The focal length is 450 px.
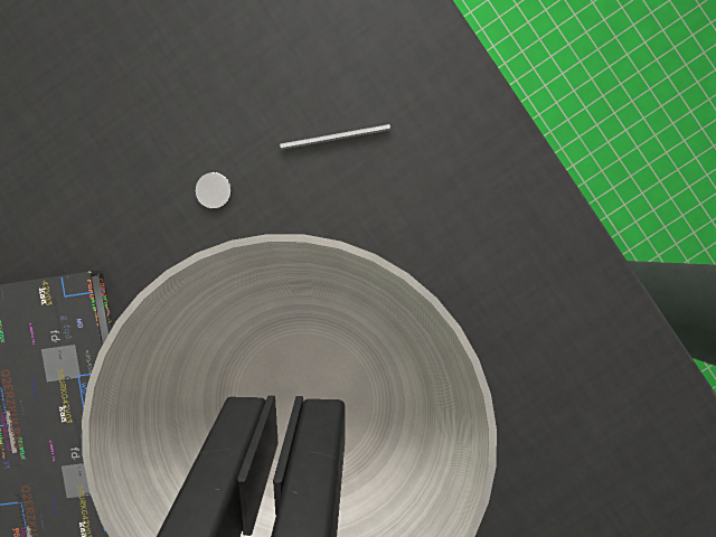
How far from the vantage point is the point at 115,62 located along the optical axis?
0.761 feet

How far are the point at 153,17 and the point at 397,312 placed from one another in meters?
0.195

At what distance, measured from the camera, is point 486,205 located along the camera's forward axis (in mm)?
228

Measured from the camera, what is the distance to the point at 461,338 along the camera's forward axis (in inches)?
6.96

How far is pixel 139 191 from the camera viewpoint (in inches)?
9.23

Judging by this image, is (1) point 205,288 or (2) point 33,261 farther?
(2) point 33,261

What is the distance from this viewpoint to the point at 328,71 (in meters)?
0.228

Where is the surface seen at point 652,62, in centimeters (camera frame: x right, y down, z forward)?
(63.4, -44.4, 96.3)

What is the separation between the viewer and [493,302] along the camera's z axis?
0.230 m

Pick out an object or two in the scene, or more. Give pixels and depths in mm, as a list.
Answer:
- coin (213,190): 231 mm
- bowl (286,349): 231 mm

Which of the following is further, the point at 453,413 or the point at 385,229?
the point at 385,229

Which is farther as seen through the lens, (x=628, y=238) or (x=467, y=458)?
(x=628, y=238)

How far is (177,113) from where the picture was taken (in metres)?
0.232

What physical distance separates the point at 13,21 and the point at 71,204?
99mm

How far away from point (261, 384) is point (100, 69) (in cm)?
18.4

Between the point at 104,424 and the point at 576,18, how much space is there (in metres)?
1.142

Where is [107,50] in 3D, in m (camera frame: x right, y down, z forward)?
(-0.130, -0.113, 0.232)

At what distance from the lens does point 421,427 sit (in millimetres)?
217
